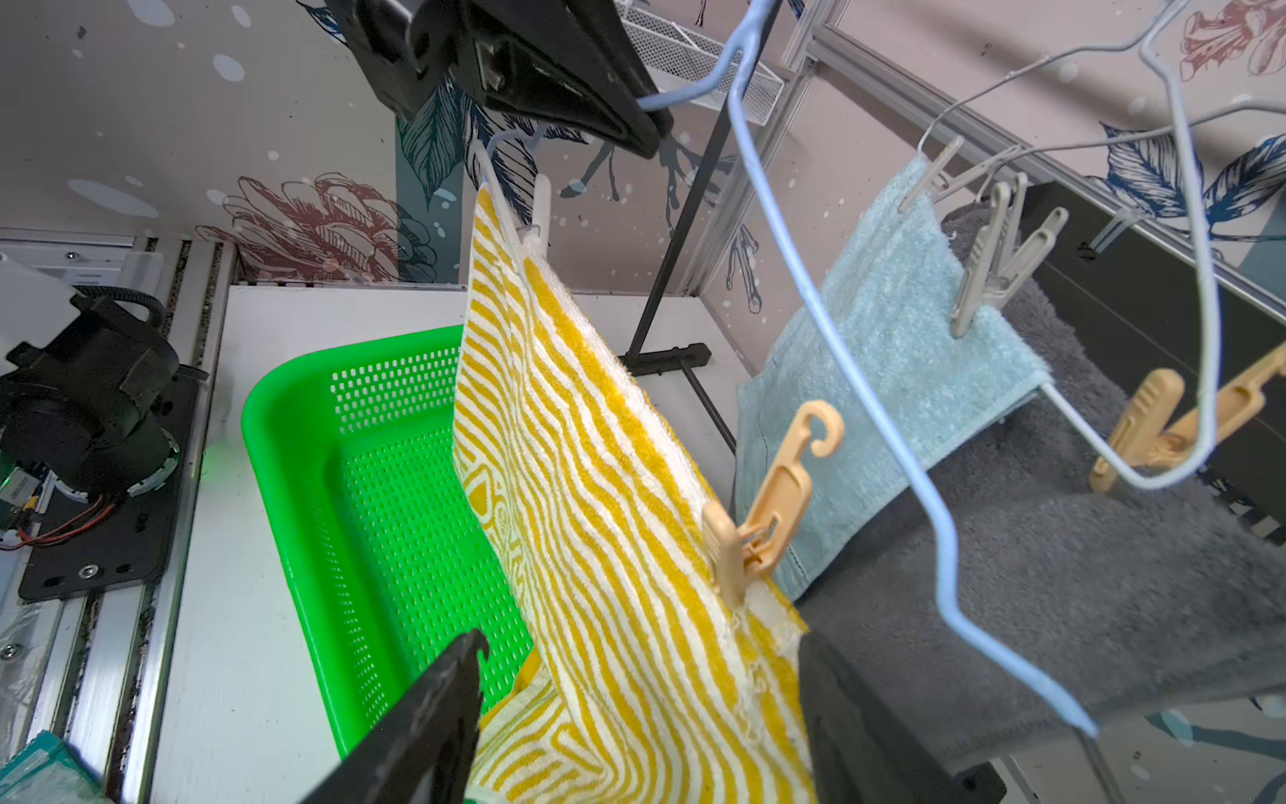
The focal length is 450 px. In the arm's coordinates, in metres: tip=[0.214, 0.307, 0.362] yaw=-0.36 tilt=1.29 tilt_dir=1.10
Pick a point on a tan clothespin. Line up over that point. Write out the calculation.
Tan clothespin: at (755, 515)
Where the gripper would land: below the picture
Offset right in the picture: about 0.040 m
Offset up in the picture: about 0.044 m
Picture right, in the arm's axes = (cos(yaw), sin(yaw)) = (cos(-0.36), sin(-0.36)) = (0.936, -0.352)
Picture up, in the arm's axes = (-sin(yaw), cos(yaw)) = (0.352, 0.936)
Move = offset right * picture right + offset up * picture up = 0.040 * (0.936, -0.352) + 0.044 * (0.352, 0.936) = (0.053, 0.027) m
Goal = tip + move = (0.214, 0.307) + (0.053, 0.027) = (0.267, 0.334) m
Length of the move = sqrt(0.053^2 + 0.027^2) = 0.059 m
Lined up to begin with (within 0.02 m)? 0.059 >= 0.02, so no
